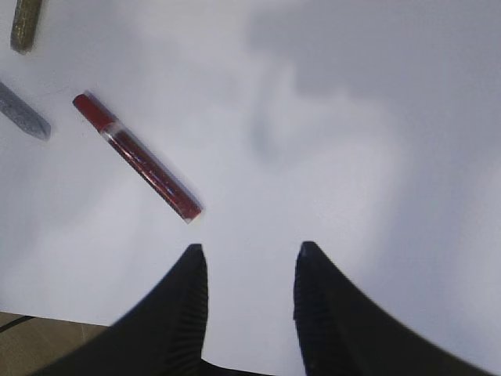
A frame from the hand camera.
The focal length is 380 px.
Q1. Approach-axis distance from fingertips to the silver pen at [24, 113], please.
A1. 8.7 inches or so.

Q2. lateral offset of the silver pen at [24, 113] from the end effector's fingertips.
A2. 7.2 inches left or so.

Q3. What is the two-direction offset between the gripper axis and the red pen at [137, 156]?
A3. Move 3.2 inches left and 1.5 inches down.

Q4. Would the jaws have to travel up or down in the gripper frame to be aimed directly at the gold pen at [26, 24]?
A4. You'd move up.

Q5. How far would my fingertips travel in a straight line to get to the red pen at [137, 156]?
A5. 7.8 inches away.

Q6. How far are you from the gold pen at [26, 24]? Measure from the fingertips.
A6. About 11.3 inches from the gold pen at [26, 24].

